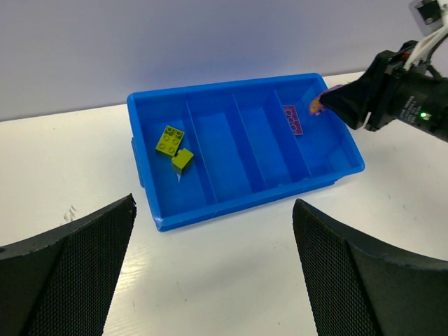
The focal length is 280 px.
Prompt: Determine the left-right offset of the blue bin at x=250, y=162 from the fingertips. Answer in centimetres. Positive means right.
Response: 4.9

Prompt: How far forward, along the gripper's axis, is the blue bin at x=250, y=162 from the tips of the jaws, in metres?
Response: 0.216

